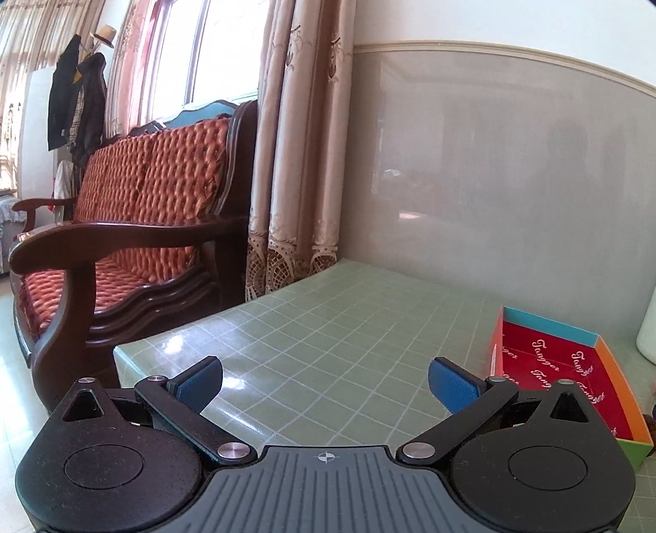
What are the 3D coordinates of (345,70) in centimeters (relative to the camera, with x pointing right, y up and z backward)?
(3.8, 43.8, -60.6)

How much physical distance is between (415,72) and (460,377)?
70.3cm

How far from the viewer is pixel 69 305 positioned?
429 millimetres

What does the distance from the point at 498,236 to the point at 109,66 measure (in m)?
2.28

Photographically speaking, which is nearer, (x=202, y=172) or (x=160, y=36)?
(x=202, y=172)

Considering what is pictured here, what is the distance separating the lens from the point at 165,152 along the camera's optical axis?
906mm

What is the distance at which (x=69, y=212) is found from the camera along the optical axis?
1.51 metres

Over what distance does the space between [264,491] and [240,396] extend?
230 mm

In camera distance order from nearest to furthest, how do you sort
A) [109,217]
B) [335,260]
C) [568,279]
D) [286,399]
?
[286,399] < [568,279] < [335,260] < [109,217]

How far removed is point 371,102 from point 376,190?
0.21 meters

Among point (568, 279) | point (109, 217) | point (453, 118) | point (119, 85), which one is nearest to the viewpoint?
point (568, 279)

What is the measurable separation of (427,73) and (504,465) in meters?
0.74

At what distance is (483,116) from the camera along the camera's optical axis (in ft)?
1.78

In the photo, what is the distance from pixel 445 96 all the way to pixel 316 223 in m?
0.41

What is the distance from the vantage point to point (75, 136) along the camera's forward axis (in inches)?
52.13

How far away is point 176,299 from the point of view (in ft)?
2.20

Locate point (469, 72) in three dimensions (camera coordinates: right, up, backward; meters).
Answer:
(0.300, 0.420, -0.532)

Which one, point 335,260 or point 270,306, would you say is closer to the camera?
point 270,306

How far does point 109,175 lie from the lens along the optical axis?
1.17 meters

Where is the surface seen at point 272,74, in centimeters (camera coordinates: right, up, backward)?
(-12.0, 42.8, -59.7)

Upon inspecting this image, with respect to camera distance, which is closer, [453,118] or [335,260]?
[453,118]

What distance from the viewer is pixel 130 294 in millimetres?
602

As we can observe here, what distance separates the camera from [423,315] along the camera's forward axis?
463mm
